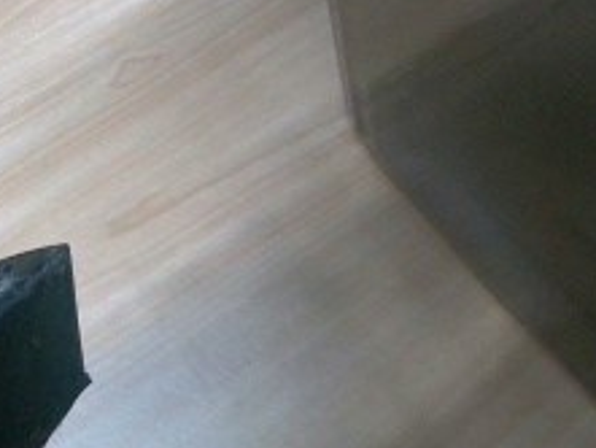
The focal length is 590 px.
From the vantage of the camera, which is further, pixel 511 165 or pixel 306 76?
pixel 306 76

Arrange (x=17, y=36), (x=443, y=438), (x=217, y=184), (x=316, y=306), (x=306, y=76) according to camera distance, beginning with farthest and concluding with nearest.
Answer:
(x=17, y=36) > (x=306, y=76) > (x=217, y=184) > (x=316, y=306) > (x=443, y=438)

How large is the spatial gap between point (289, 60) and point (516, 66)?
0.419 feet

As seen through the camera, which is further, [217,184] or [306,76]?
[306,76]

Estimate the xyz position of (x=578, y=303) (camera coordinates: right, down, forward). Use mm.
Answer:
(57, 16, 119)

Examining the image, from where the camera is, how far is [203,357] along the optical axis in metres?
0.16

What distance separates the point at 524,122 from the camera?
0.10 m

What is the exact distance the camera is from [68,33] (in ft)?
0.77

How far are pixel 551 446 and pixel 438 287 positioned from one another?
49 mm

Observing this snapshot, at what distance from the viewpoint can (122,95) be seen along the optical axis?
0.21 meters

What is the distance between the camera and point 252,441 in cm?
14.6

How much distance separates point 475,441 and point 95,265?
119 millimetres

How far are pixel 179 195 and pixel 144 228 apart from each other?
0.01 m

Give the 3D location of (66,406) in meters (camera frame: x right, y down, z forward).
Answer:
(-0.033, 0.026, 0.083)

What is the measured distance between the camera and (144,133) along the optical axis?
0.20 meters

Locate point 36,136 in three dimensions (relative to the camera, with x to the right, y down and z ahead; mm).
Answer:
(-93, -31, 208)

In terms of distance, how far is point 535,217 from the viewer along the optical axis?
0.379ft

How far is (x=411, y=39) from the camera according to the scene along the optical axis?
12.4 centimetres

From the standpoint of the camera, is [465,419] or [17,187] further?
[17,187]

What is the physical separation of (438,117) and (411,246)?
4.9 cm

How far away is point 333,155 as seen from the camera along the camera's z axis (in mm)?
191

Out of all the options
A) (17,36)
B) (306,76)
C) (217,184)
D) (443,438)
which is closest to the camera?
(443,438)

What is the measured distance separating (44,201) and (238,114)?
0.07 m
